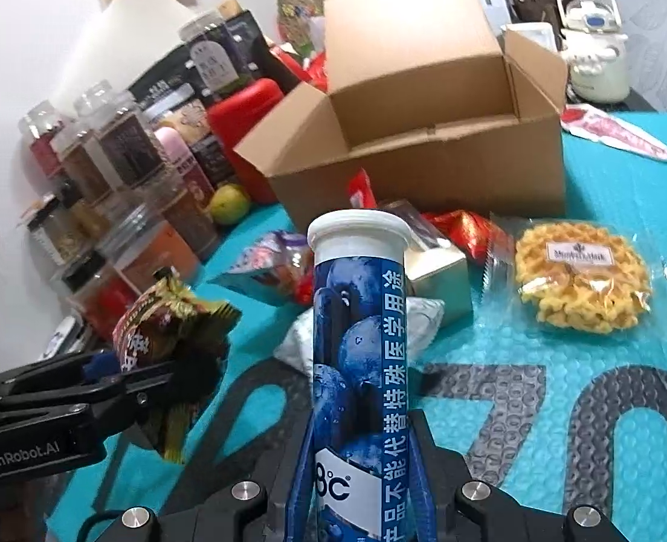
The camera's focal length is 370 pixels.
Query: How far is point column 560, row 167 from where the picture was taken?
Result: Roughly 232 mm.
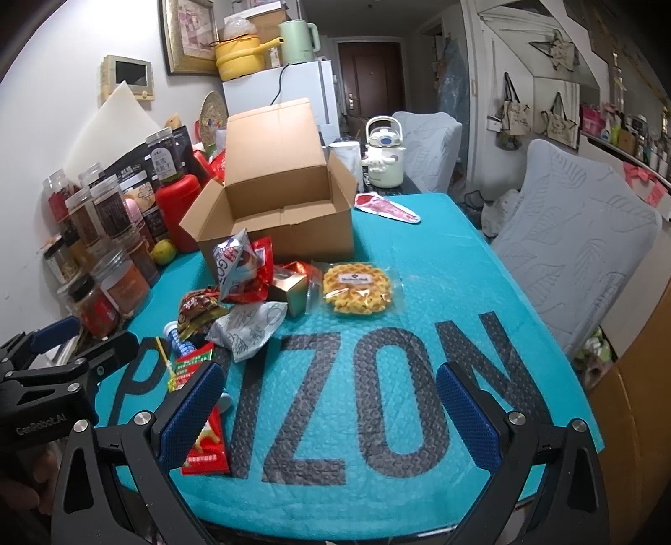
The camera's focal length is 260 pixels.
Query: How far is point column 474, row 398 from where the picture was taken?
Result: Roughly 76 mm.
